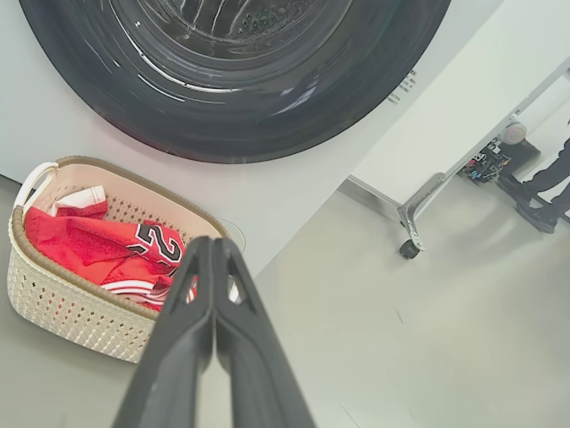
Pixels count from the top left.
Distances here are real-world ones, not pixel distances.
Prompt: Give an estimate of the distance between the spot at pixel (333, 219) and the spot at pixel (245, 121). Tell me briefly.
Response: Somewhere around 0.846 m.

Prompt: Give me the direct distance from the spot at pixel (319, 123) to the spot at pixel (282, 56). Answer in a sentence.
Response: My estimate is 0.101 m.

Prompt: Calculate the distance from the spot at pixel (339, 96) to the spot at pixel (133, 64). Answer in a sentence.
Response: It's about 0.265 m.

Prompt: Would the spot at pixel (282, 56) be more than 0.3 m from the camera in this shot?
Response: yep

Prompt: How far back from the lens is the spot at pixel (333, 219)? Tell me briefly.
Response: 1.355 m from the camera.

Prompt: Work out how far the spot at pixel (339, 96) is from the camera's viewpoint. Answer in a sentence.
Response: It's about 0.537 m away.

